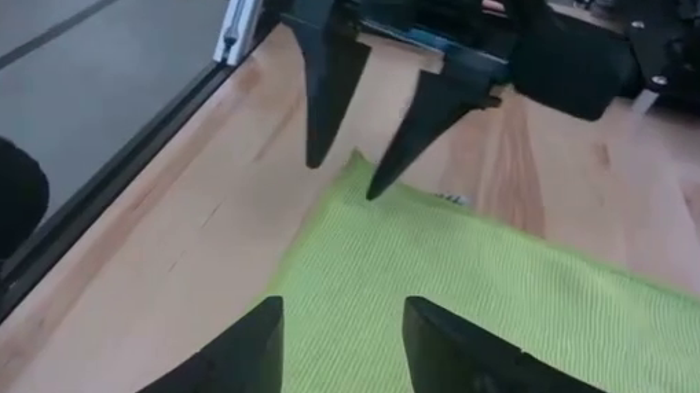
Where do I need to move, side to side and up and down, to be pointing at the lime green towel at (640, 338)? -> 153 mm to the right and 67 mm down
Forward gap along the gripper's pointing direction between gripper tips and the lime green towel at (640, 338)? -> 89 mm
